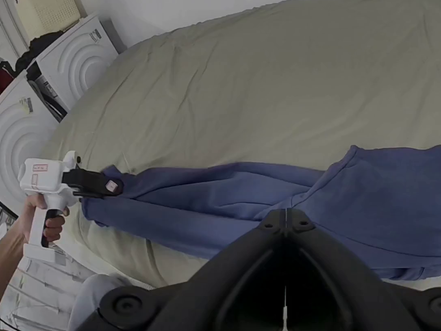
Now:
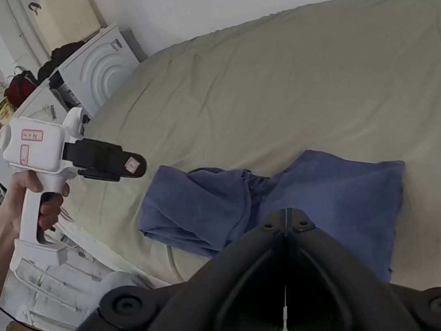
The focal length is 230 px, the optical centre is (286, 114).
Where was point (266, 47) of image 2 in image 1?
[248, 40]
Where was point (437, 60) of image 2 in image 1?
[424, 59]
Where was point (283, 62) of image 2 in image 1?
[266, 56]
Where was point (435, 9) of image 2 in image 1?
[421, 9]
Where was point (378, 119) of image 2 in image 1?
[365, 117]
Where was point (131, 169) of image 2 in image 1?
moved
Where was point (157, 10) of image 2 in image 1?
[138, 1]
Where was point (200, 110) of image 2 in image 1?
[180, 104]
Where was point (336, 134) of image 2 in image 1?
[322, 131]
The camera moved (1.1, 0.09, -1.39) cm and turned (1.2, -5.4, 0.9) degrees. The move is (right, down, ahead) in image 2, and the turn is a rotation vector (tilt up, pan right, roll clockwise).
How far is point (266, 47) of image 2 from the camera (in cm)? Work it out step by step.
Same point in image 1: (248, 40)
Lens distortion: small
Without the rotation = (248, 40) rotated by (-1.2, 5.4, -0.9) degrees = (269, 47)
Parallax in x = 269 - 266 = 3 px, too small to triangulate
Depth by eye ≈ 76.3 cm
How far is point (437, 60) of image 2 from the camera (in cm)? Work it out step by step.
Same point in image 1: (424, 59)
Lens distortion: too large to triangulate
Depth by eye ≈ 43.5 cm
